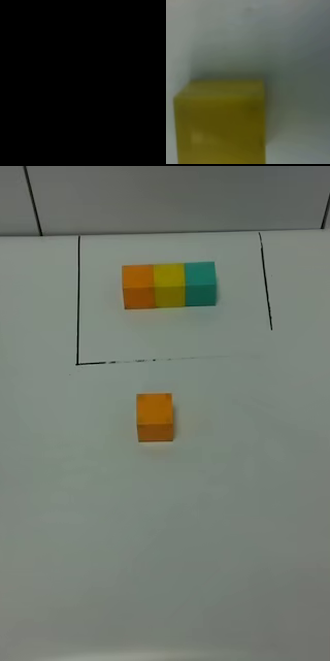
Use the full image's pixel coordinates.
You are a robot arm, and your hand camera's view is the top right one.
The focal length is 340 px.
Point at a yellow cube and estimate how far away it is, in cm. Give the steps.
Position in the image: (221, 131)
Opposite edges: (176, 131), (265, 129)
Apparent size = √((265 − 176)² + (131 − 129)²) = 89 px
True size ≈ 3.8 cm
Depth = focal length × true size / apparent size = 340 × 3.8 / 89 = 14.5 cm
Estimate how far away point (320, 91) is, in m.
0.168
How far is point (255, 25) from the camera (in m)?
0.163
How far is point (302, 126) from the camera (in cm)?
17.0
